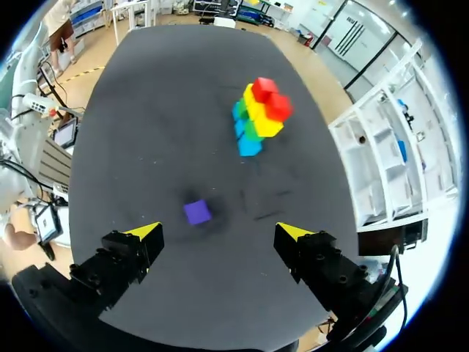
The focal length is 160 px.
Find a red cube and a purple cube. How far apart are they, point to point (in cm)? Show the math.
Red cube: pixel (264, 87), depth: about 19.8 cm
Purple cube: pixel (198, 213), depth: about 20.7 cm
Difference across the image: about 20.3 cm
Depth difference = 20.7 - 19.8 = 0.9 cm
Total distance = sqrt(difference across the image^2 + depth difference^2) = sqrt(20.3^2 + 0.9^2) = 20.3 cm
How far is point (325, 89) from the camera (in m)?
1.765
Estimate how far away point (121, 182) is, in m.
0.219
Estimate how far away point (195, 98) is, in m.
0.307
